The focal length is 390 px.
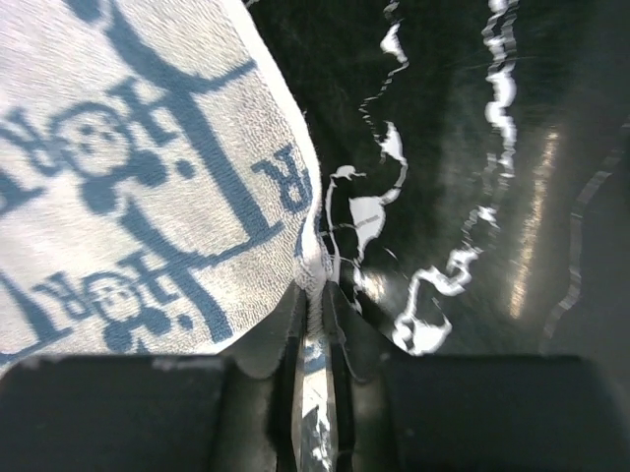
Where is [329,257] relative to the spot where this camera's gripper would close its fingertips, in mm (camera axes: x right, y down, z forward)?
(6, -12, 12)

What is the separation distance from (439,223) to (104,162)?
5.20 inches

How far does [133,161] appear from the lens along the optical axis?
0.15 m

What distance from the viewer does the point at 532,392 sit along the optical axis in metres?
0.03

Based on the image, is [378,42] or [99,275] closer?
[378,42]

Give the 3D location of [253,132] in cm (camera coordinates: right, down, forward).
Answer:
(-2.4, -3.9, 13.8)

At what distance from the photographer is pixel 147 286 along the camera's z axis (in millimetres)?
165

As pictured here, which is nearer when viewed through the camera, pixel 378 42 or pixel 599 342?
pixel 378 42

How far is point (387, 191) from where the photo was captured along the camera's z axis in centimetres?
14.9

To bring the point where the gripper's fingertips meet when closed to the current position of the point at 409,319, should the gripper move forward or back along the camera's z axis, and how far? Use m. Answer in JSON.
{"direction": "forward", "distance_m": 0.019}

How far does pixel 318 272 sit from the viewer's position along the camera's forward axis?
0.15m

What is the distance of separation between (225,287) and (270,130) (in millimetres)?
68

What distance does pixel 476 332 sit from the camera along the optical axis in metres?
0.17

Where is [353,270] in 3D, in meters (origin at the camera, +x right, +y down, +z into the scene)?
(0.015, 0.013, 0.163)

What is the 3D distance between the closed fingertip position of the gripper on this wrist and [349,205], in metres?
0.04

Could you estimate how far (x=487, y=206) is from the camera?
147 mm

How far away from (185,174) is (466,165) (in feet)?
0.34

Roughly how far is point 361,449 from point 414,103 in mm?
115

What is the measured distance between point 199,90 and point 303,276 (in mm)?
79

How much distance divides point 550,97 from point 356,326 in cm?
10.5

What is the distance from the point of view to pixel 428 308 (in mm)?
166

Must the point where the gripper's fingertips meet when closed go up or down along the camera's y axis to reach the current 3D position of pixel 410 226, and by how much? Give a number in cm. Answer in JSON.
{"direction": "up", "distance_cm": 2.5}

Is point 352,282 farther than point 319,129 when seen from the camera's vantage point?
Yes

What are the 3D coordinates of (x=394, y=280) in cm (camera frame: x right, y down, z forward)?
(3.2, 1.7, 16.3)

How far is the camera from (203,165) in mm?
144
